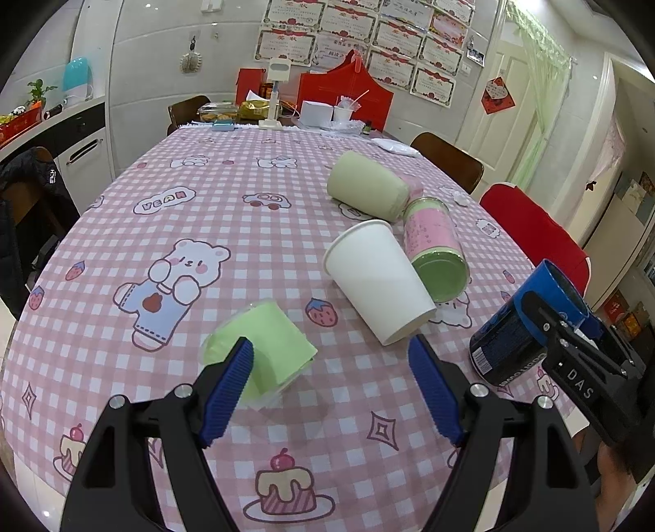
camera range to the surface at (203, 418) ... 2.5 inches
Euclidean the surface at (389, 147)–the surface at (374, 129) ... 14.3 inches
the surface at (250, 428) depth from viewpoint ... 5.3 inches
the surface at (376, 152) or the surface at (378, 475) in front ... the surface at (378, 475)
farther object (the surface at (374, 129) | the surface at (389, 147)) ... the surface at (374, 129)
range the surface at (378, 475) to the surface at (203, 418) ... 5.0 inches
